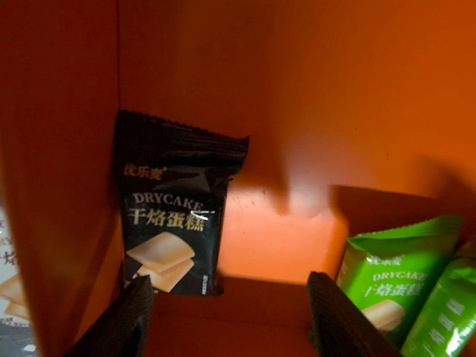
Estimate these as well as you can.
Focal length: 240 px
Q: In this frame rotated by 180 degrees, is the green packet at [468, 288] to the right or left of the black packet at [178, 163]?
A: Left.
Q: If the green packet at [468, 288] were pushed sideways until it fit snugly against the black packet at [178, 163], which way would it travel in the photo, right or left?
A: Left.
